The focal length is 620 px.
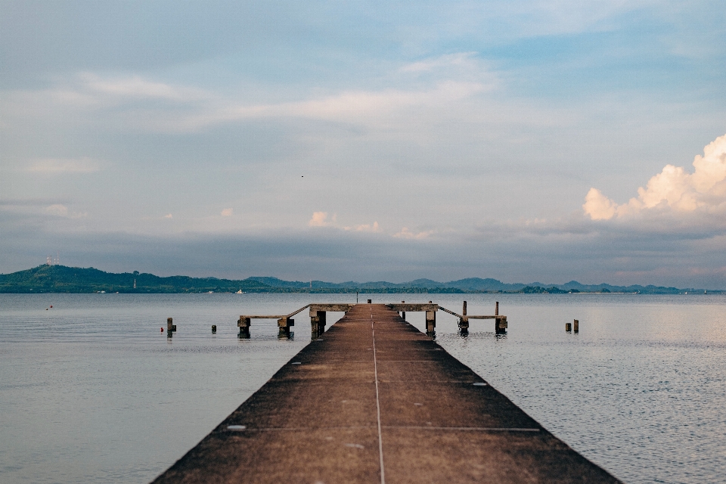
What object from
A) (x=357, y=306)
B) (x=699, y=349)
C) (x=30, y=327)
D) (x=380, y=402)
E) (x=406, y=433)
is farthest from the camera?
(x=30, y=327)

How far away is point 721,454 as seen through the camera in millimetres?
15867

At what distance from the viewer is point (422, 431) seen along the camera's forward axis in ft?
32.7

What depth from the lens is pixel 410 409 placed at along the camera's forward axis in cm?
1158

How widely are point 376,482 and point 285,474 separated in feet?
3.88

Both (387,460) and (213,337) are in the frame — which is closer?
(387,460)

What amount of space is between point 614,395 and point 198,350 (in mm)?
26438

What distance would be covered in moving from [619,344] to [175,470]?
44604 mm

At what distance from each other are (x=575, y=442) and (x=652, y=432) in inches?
114

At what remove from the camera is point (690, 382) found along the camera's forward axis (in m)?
28.1

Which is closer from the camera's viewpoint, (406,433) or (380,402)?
(406,433)

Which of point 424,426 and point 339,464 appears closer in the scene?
point 339,464

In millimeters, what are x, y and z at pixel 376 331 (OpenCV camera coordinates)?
(620, 4201, 29094)

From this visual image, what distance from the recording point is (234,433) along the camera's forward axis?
32.5 ft

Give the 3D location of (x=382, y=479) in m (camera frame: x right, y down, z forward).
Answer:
(0.24, 2.91, 7.59)

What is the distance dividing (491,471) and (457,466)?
17.7 inches

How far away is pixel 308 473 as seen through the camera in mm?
7875

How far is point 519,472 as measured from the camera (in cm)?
799

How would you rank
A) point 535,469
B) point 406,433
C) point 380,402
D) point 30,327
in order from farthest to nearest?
point 30,327, point 380,402, point 406,433, point 535,469

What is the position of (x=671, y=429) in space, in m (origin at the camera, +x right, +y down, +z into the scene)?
(9.10, 5.55, 18.33)

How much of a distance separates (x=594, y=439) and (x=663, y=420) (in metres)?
4.07

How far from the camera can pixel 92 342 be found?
4525cm

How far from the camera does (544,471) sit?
807cm
